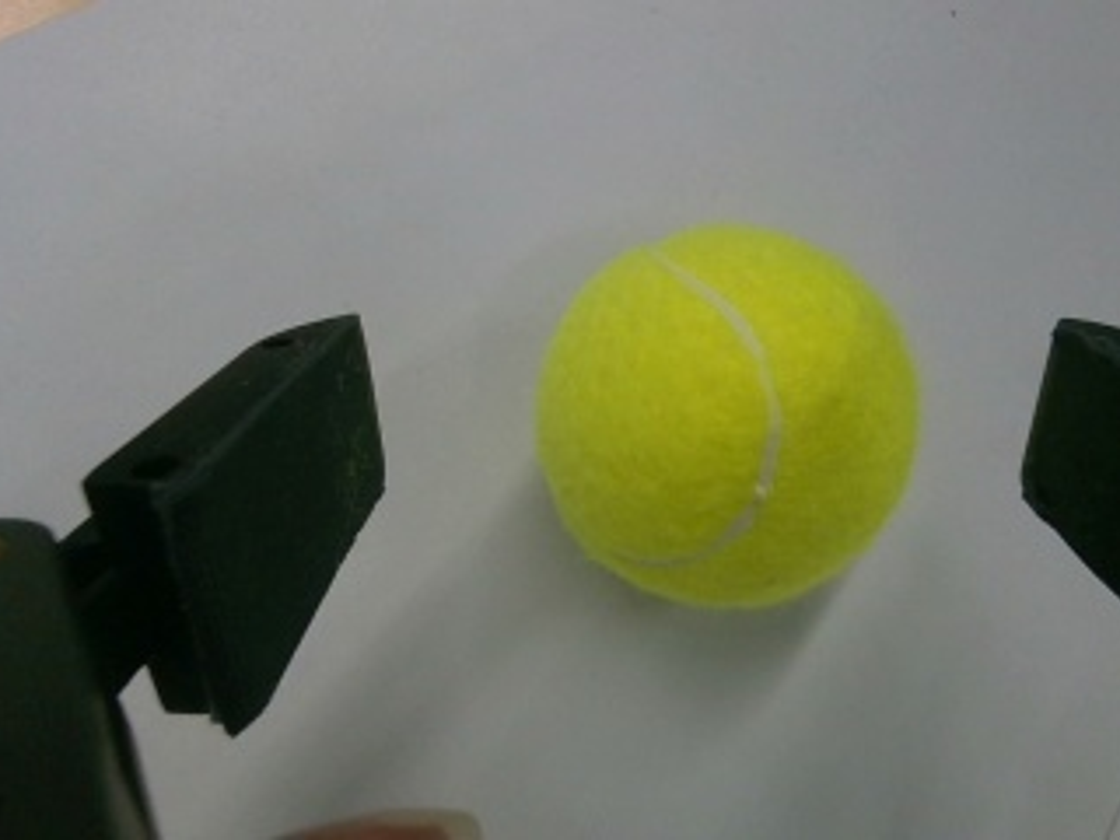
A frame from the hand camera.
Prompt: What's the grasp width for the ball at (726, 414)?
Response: Roughly 6 cm.

